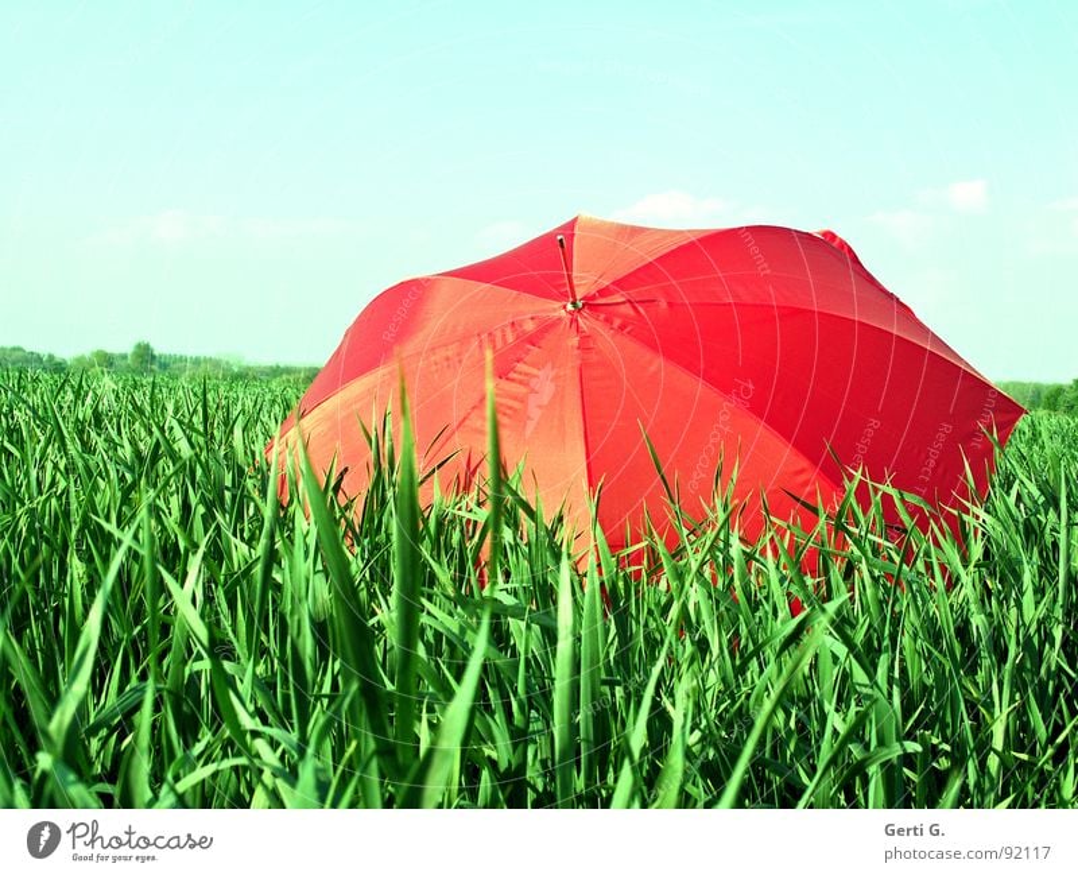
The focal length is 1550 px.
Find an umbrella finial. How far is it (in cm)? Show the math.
Location: (569, 279)
Edges: (559, 235), (576, 309)
Apparent size = sqrt((576 - 559)^2 + (309 - 235)^2) = 76 px
True size: about 9.8 cm
Distance from the camera = focal length * true size / apparent size = 1550 * 9.8 / 76 = 199.9 cm
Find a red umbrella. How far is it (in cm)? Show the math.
Location: (664, 372)
Edges: (330, 361), (1020, 410)
Apparent size = sqrt((1020 - 330)^2 + (410 - 361)^2) = 692 px
True size: about 91.3 cm
Distance from the camera = focal length * true size / apparent size = 1550 * 91.3 / 692 = 204.5 cm
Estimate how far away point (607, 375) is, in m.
1.980
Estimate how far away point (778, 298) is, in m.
2.090
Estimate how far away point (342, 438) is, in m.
2.059
